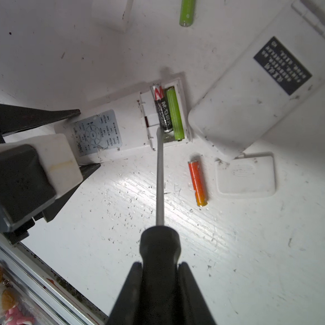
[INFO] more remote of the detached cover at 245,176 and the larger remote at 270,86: The detached cover
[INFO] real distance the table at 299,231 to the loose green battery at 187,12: 19.8 cm
